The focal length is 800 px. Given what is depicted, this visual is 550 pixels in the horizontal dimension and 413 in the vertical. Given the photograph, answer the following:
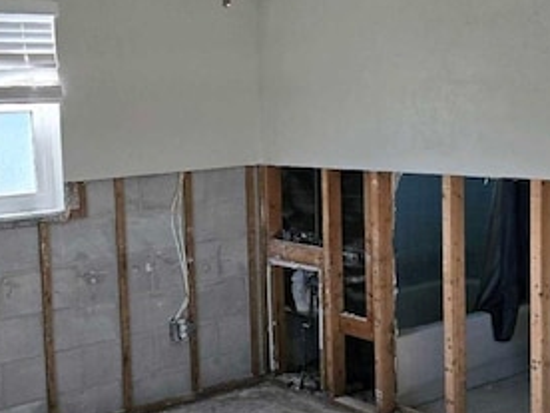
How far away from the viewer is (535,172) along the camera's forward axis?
10.8ft

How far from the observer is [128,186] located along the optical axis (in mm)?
4015

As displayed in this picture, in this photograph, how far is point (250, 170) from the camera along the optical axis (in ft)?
14.9

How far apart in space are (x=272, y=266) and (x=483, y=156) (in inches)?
62.2

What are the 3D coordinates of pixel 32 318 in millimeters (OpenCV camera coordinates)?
(-1149, 529, 3727)

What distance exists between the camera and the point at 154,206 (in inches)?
162

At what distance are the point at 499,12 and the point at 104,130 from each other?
1.87 m

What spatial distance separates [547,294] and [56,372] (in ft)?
7.34

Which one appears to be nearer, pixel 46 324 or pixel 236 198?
pixel 46 324

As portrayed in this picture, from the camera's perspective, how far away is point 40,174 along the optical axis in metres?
3.76

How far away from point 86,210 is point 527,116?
2034 millimetres

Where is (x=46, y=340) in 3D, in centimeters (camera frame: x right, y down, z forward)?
(-110, 64, 378)

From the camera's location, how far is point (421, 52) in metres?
3.62

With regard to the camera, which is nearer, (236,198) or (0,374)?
(0,374)

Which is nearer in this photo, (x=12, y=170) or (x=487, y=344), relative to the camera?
(x=12, y=170)

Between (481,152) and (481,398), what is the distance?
1542 mm

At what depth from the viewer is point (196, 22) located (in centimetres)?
419

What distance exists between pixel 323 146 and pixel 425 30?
2.80 feet

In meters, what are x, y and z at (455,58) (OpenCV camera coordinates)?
(0.76, -0.63, 3.49)

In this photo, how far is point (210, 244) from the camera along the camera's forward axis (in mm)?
4377

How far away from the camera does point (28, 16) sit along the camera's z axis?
3.60m
